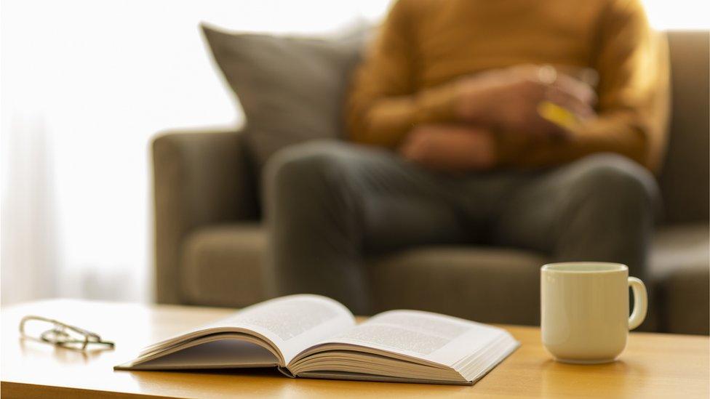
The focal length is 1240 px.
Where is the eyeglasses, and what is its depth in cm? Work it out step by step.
Location: (60, 333)
Endpoints: (20, 325), (113, 345)
Apparent size = √((113 - 20)² + (345 - 325)²) = 95 px
Real size ≈ 8.6 cm
Distance from the camera = focal length × real size / apparent size = 1240 × 8.6 / 95 = 112.3 cm
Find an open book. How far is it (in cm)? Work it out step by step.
Location: (336, 344)
Endpoints: (115, 367), (516, 347)
Apparent size = √((516 - 115)² + (367 - 347)²) = 401 px
Real size ≈ 31.9 cm
Distance from the camera = focal length × real size / apparent size = 1240 × 31.9 / 401 = 98.6 cm
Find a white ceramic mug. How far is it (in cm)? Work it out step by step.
Location: (588, 310)
Endpoints: (547, 349), (628, 272)
Apparent size = √((628 - 547)² + (349 - 272)²) = 112 px
Real size ≈ 8.8 cm
Distance from the camera = focal length × real size / apparent size = 1240 × 8.8 / 112 = 97.4 cm
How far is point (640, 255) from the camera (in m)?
1.42
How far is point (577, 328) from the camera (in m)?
0.97
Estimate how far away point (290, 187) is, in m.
1.51
